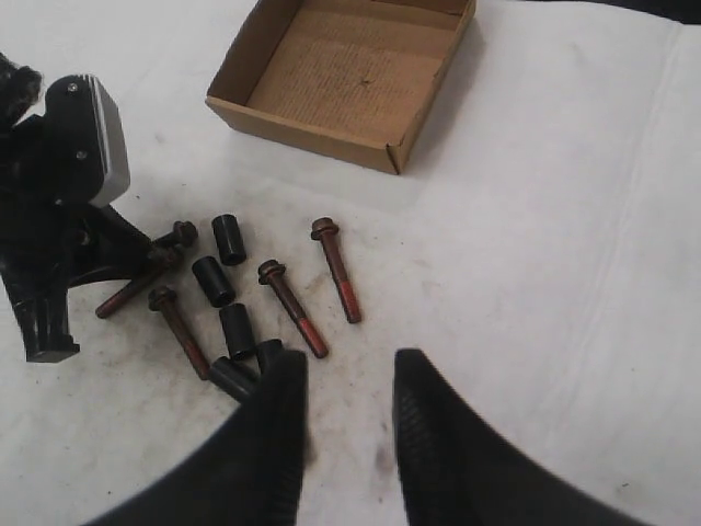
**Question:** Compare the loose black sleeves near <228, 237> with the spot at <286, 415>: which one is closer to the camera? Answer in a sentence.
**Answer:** The spot at <286, 415> is the nearer one.

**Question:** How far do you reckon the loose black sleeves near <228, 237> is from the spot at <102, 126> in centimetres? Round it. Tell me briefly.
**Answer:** Estimated: 12cm.

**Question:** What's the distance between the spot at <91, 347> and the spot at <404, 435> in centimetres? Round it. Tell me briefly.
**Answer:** About 35cm, straight-line.

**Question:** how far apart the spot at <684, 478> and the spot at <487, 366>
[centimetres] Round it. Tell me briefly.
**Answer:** Somewhere around 11cm.

